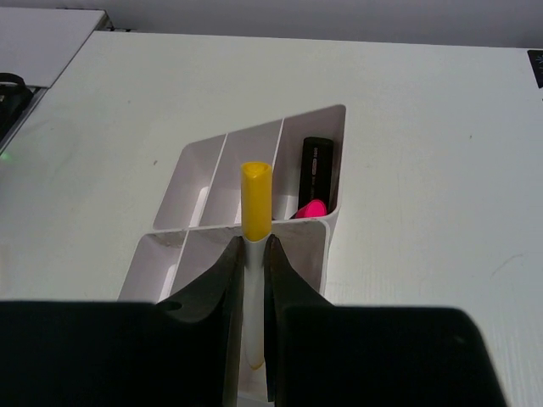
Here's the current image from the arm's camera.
What distance separates pixel <526, 206> from the camera?
Around 33.3 cm.

Work out how far pixel <124, 114> is from the camera's viewpoint.
Around 44.0 cm.

Depth check: which is nearer the camera, pixel <154, 147> or pixel <320, 39>?
Pixel <154, 147>.

depth of pixel <486, 312>
Around 28.6 cm.

Estimate the camera's range to pixel <487, 21>.
Around 47.1 cm.

I'd like the distance from the camera to pixel <430, 81>.
Around 43.1 cm.

